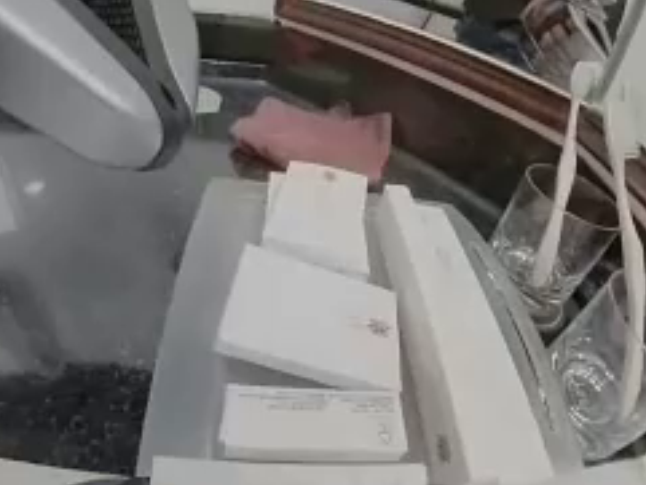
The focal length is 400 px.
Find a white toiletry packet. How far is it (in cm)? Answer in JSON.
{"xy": [266, 424], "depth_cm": 15.7}
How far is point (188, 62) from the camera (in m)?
0.11
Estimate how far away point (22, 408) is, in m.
0.19
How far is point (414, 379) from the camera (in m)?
0.18
